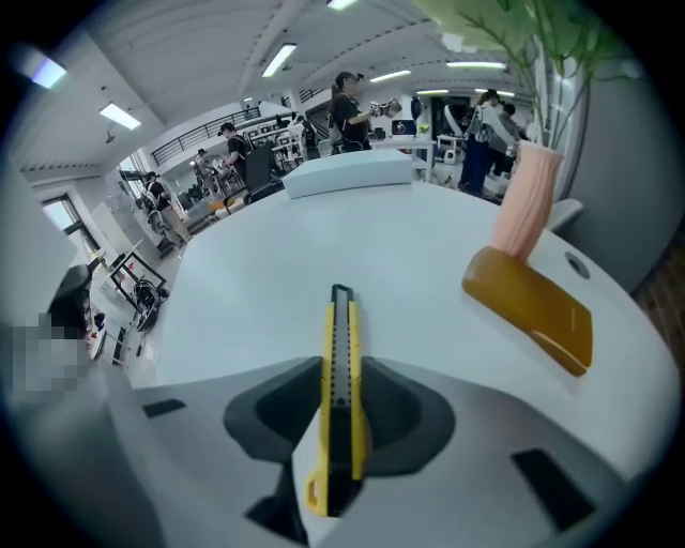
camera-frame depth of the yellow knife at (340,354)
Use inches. Roughly 4.2 in.
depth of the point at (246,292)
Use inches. Roughly 7.4 in.
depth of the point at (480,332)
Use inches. Roughly 4.2 in.
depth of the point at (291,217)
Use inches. Roughly 12.5 in.
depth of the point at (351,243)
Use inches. Roughly 8.6 in.
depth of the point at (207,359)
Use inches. Roughly 5.1 in.
